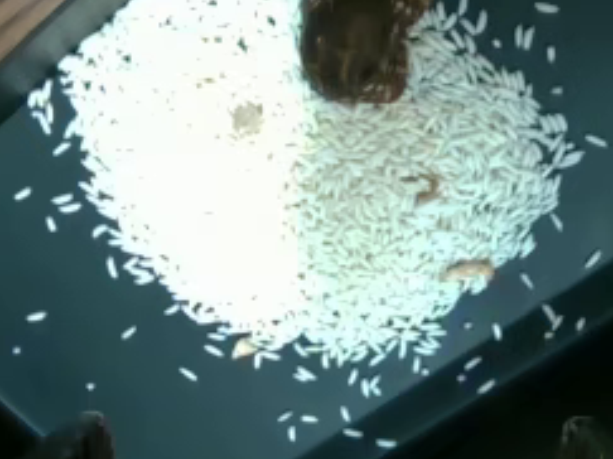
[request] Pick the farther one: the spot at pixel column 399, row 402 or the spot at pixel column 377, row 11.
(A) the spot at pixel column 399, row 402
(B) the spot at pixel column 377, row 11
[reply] A
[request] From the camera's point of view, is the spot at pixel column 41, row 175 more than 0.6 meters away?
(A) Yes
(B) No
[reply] B
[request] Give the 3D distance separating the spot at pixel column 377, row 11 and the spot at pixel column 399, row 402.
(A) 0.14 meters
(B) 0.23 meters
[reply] A
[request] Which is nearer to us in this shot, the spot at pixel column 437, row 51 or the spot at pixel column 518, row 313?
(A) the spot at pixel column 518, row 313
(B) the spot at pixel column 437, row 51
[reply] B
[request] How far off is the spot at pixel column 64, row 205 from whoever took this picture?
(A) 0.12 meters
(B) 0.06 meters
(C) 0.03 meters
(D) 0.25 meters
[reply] D
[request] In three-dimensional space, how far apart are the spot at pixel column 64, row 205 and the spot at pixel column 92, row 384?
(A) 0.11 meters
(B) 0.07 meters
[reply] B
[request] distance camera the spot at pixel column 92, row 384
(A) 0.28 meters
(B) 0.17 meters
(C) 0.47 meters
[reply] A
